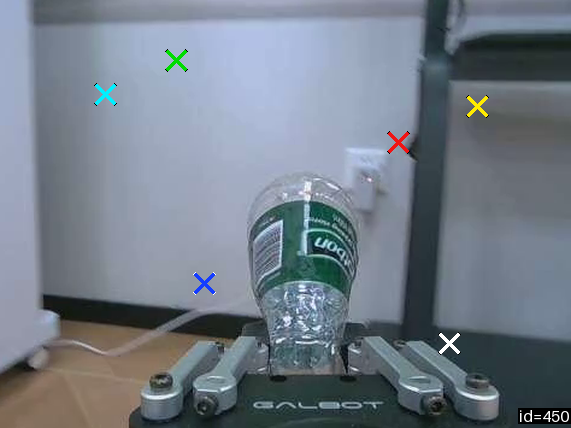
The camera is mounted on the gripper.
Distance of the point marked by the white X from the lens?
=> 82.8cm or so.
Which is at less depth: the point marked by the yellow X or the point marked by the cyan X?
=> The point marked by the yellow X is closer to the camera.
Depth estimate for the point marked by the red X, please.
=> About 89.5cm from the camera.
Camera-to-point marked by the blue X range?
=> Approximately 101.3cm.
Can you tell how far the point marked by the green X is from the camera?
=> 95.6cm from the camera.
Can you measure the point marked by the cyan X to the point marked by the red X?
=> That's roughly 61.6cm.
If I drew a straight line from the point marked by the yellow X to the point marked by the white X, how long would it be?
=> Approximately 42.8cm.
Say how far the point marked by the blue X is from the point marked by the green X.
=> About 46.8cm apart.
